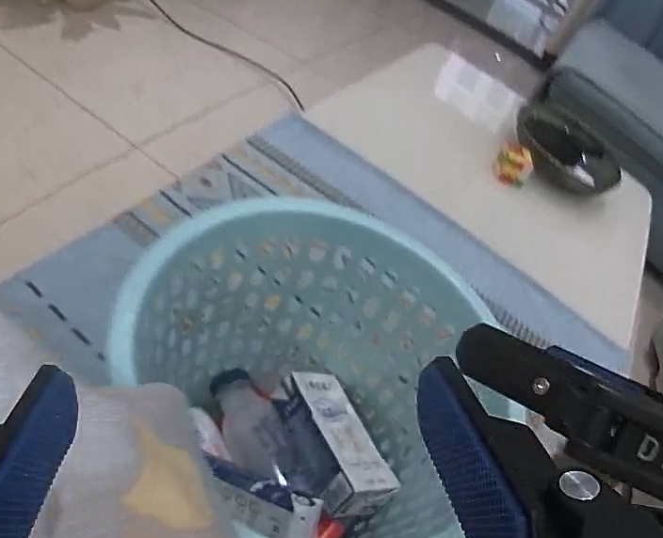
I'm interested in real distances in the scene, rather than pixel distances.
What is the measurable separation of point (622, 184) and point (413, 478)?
3.399 ft

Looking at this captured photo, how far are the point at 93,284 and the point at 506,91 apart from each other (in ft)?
3.50

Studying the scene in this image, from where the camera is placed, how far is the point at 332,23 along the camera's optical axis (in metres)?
2.15

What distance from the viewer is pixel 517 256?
885 millimetres

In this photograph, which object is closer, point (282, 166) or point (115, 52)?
point (282, 166)

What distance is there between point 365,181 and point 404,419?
1.571 feet

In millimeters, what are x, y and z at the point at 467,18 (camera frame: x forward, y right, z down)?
(2765, 741, -1278)

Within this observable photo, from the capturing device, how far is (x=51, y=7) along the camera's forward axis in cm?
160.3

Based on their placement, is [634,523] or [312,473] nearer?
[634,523]

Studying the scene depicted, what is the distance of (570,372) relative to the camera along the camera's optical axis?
159 millimetres

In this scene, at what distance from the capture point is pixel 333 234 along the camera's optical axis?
1.397ft

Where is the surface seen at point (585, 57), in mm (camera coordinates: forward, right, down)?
(1646, 833, -649)

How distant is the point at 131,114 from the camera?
1396 mm

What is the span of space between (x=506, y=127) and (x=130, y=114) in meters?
0.92

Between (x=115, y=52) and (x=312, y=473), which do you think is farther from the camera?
(x=115, y=52)

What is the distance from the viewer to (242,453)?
1.495 ft

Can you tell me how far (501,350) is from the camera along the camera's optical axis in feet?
0.60
